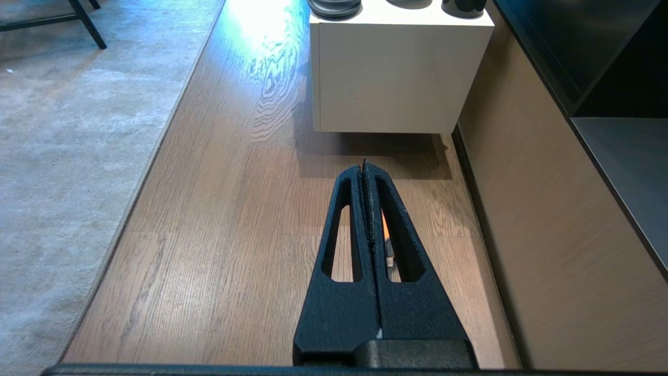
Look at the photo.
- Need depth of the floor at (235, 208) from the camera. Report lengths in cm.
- Around 88.6 cm.
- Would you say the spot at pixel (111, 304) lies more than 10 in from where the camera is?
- Yep.
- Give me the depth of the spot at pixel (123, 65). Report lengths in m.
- Around 1.269 m.
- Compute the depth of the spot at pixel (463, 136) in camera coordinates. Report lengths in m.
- Around 0.973 m.
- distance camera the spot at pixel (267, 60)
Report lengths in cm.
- Around 131.2 cm.
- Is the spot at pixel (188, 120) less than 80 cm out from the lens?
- Nope.
